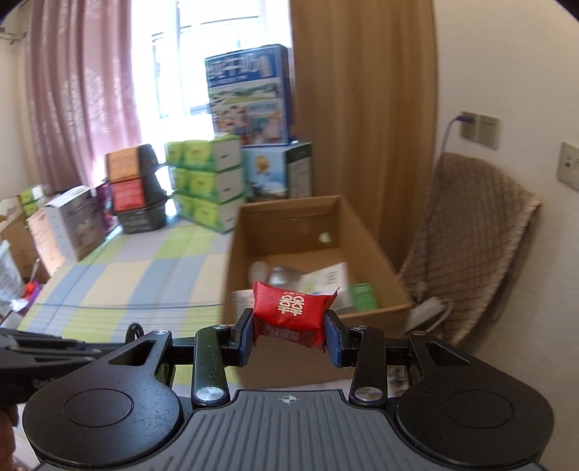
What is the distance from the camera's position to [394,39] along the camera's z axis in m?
0.612

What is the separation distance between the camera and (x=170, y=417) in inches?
1.81

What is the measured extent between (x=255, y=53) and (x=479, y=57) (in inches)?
24.62

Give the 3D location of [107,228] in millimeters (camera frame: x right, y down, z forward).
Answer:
(-591, -75, 739)

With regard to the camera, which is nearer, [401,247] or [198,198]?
[198,198]

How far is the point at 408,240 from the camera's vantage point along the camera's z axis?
3.323 ft

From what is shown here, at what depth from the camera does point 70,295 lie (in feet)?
1.646

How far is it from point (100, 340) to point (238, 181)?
504 mm

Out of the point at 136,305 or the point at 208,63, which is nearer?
the point at 136,305

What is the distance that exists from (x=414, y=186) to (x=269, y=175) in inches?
21.84

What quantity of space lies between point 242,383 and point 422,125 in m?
0.915

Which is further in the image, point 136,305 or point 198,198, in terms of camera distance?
point 198,198

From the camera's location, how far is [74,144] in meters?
1.269

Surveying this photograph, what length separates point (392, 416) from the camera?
0.050 meters

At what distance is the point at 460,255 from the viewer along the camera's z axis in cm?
66.7

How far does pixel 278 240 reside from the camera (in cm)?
58.4

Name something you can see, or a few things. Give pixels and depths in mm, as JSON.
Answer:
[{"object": "red packet", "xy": [291, 315], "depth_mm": 131}, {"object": "box", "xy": [308, 366], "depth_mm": 308}]

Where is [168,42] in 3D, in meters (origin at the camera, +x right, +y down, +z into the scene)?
(-0.778, -1.348, 1.234)
